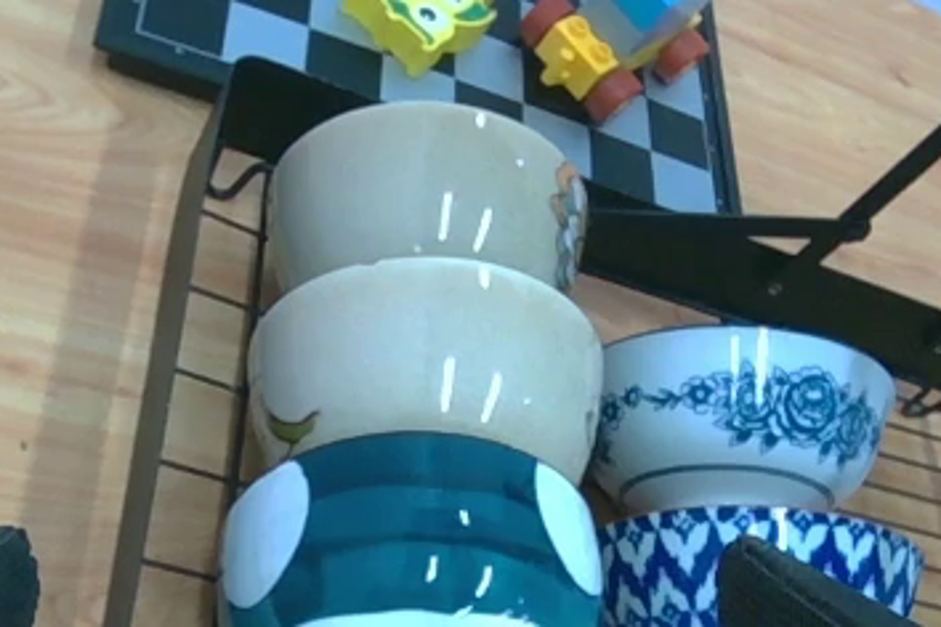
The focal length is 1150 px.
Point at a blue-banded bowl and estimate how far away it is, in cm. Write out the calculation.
Location: (413, 575)
Edges: (219, 608), (599, 608)
Apparent size = 599 - 219 = 380 px
Actual size ≈ 10.4 cm
Depth = focal length * actual size / apparent size = 1150 * 10.4 / 380 = 31.5 cm
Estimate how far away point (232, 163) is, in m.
0.462
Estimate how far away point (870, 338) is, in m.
0.528
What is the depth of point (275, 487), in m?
0.314
